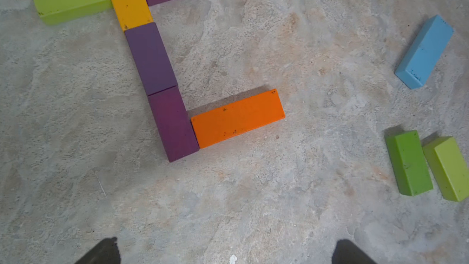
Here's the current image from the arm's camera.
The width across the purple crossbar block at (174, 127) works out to 1.1 inches.
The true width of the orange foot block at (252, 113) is 1.1 inches.
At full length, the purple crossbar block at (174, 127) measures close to 2.3 inches.
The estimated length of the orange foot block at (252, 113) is 3.3 inches.
